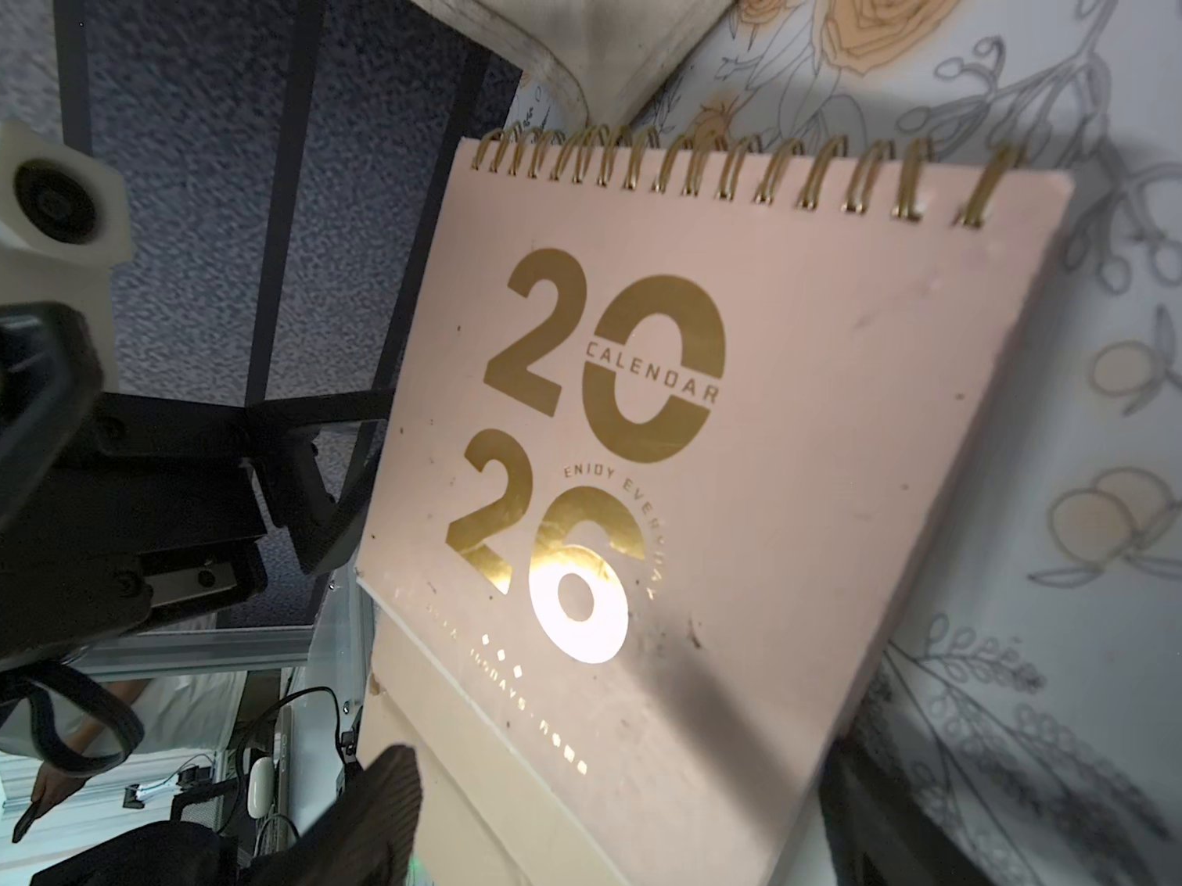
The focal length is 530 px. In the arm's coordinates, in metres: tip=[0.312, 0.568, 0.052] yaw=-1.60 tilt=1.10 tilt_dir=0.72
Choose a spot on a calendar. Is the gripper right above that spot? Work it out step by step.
Calendar: at (707, 489)
Where the gripper would land: (687, 758)
Offset right in the image ≈ 0.014 m
Offset up in the image ≈ 0.048 m
Image right, in the arm's axes = (cos(yaw), sin(yaw)) = (cos(-1.60), sin(-1.60)) = (-0.029, -1.000)
Image up, in the arm's axes = (-sin(yaw), cos(yaw)) = (1.000, -0.029)
Move = offset right × image right + offset up × image up = 0.014 × (-0.029, -1.000) + 0.048 × (1.000, -0.029) = (0.048, -0.015) m
New position = tip + move = (0.312, 0.568) + (0.048, -0.015) = (0.360, 0.553) m
Length of the move = √(0.048² + (-0.015)²) = 0.050 m
Lined up (within 0.02 m)? 0.050 ≥ 0.02, so no
